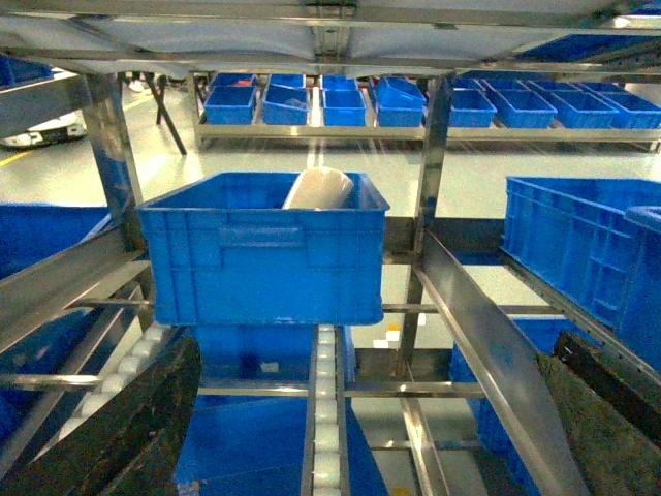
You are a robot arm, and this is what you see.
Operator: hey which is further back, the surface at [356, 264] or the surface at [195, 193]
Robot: The surface at [195, 193].
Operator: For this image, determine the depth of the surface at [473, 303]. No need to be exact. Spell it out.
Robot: Twenty-three inches.
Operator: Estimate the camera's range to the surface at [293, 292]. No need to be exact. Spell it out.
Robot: Twenty-two inches.
